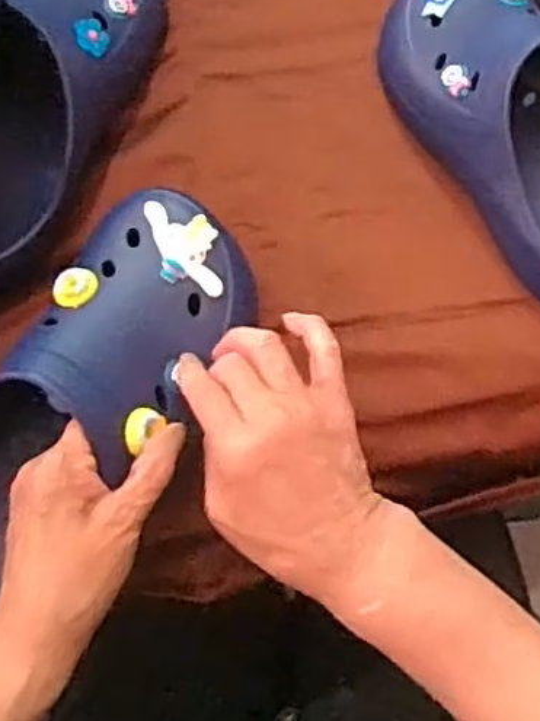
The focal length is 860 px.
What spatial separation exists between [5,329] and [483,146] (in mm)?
313

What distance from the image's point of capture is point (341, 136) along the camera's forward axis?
1.884ft

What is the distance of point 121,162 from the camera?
550mm

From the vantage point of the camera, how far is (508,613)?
41.9 cm

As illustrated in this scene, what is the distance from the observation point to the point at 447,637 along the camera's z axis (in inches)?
16.32

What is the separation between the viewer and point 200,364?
46.3cm

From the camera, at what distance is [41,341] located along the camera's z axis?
0.445 metres

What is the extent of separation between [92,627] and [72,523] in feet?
0.151

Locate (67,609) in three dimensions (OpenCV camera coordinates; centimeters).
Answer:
(-9.1, 10.7, 40.2)

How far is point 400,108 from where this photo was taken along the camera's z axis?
56.4cm

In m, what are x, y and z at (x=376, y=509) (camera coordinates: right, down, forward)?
(0.049, 0.066, 0.425)

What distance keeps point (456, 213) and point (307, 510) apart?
240 millimetres

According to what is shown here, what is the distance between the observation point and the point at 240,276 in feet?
1.634

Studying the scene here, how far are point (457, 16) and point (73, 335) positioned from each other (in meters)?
0.318

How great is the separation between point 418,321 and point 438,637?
18.4 cm

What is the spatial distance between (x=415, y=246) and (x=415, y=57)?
0.414 feet

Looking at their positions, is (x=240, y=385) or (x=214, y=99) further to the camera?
(x=214, y=99)

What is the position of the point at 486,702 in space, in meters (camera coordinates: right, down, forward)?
(0.092, 0.144, 0.410)

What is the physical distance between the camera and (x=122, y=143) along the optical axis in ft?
1.807

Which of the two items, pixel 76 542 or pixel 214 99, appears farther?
pixel 214 99
